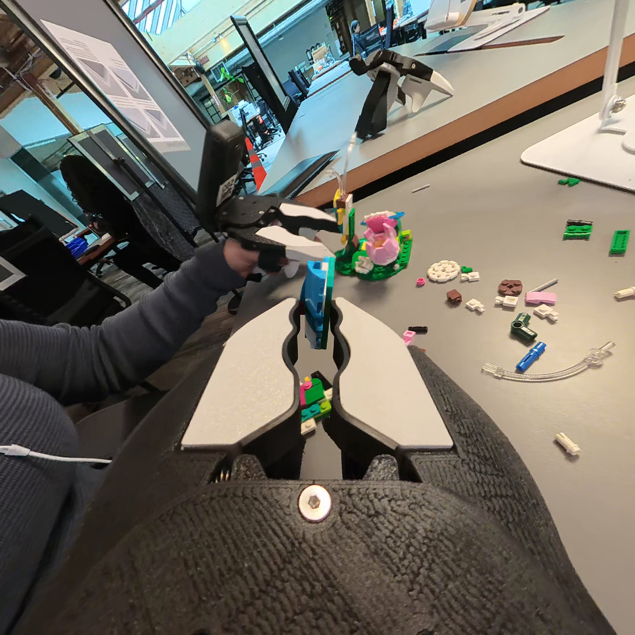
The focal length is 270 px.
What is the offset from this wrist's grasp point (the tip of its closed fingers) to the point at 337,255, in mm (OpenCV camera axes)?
(25, -71, 192)

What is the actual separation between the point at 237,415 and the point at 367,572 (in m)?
0.043

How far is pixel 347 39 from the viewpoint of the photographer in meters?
4.768

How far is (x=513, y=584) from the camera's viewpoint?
4.1cm

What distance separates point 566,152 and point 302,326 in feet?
1.161

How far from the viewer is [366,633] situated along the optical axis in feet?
0.120

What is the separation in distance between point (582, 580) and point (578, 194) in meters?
0.301

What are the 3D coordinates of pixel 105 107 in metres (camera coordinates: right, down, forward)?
(-0.240, -0.238, 0.302)

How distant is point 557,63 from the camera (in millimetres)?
366

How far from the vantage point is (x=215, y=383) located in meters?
0.080

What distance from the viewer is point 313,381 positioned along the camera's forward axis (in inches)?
8.96

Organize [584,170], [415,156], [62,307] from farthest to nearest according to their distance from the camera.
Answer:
[62,307]
[415,156]
[584,170]

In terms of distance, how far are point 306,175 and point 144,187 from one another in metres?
1.356

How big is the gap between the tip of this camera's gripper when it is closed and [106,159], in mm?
1699

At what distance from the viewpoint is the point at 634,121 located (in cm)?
27.8

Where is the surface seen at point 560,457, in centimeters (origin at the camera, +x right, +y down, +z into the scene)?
(12.5, 7.2, 13.8)

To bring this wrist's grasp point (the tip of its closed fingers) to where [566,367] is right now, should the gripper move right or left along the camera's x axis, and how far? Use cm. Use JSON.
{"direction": "right", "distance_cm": 15.4}

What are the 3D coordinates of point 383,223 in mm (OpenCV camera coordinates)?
(60, -85, 242)

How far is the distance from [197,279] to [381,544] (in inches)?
14.68

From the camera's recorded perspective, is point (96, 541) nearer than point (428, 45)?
Yes

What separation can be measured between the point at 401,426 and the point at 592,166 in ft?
1.198

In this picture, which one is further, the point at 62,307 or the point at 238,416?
the point at 62,307

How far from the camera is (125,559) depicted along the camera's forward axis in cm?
4.3

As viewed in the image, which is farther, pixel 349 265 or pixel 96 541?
pixel 349 265

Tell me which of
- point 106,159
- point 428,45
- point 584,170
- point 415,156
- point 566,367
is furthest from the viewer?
point 106,159

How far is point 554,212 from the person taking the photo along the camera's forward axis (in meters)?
0.251

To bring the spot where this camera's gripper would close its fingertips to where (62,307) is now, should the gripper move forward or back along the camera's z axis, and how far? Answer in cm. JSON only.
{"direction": "forward", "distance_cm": 129.8}
